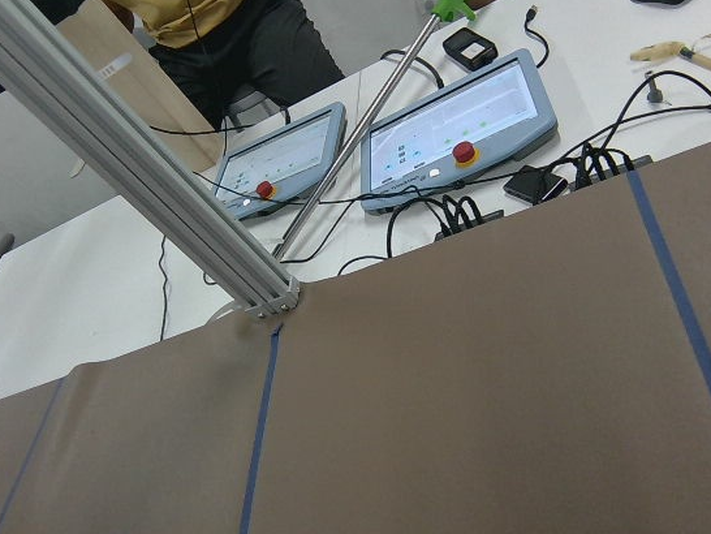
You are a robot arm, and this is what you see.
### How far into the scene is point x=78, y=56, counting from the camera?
Approximately 50.1 cm.

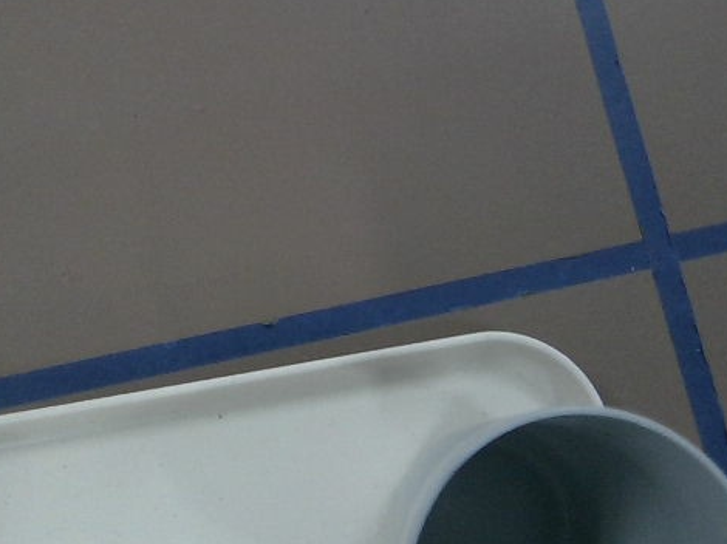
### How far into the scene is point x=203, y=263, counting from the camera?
Approximately 23.5 cm.

